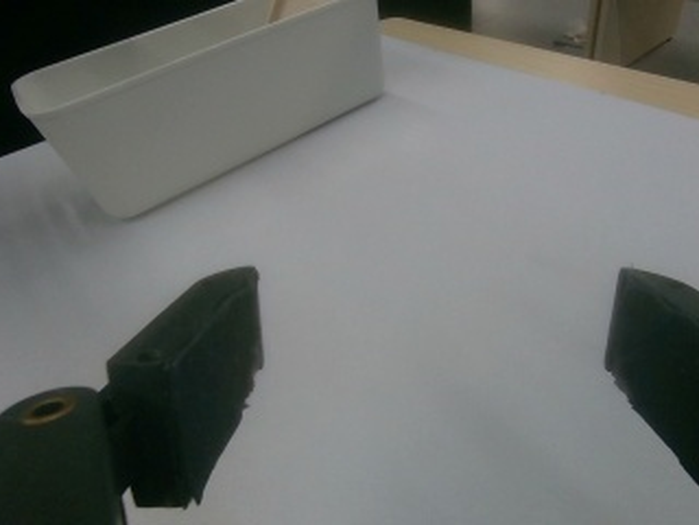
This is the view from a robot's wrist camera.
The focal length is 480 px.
I need the actual distance from pixel (545,184) to the white bin at (215,99), not the on-screen one. Report lengths in inches. Leave out the unit.
=> 9.6
Looking at this photo, is pixel (684,42) farther from the camera than the white bin at (215,99)?
=> Yes
Estimate depth: pixel (461,219). Report lengths in inches. Leave out the unit.
=> 11.8
What depth would a depth sensor at the camera report for pixel (658,475) (inches)? Leave out the unit.
=> 6.7
Pixel (545,184) or pixel (472,143), which one's closer?
=> pixel (545,184)
what is distance between pixel (684,42) and pixel (461,215)
Report lengths in inches. Leave out the unit.
=> 87.2
What's the z-distance of pixel (75,272) from the camera (inches)? Leave out the unit.
=> 13.5
